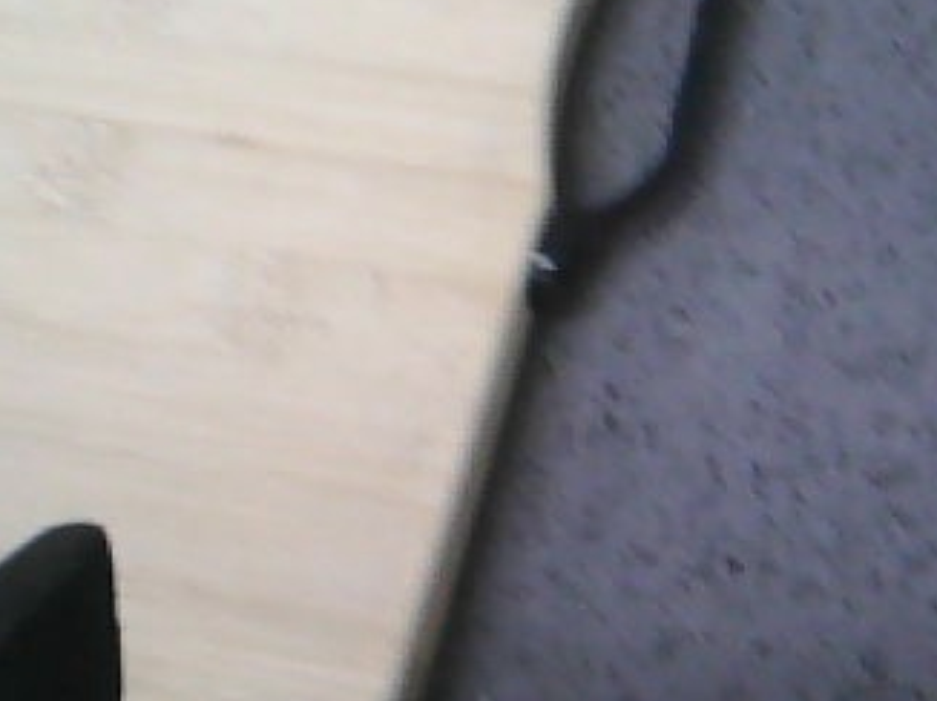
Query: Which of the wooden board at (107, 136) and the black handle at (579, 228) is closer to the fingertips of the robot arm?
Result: The black handle
